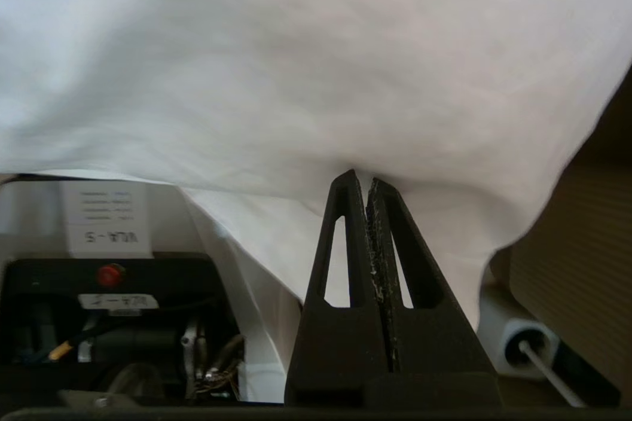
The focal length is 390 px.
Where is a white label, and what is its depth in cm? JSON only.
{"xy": [104, 204], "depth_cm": 49.6}
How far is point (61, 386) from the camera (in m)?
0.351
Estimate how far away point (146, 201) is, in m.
0.496
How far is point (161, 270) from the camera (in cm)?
51.2
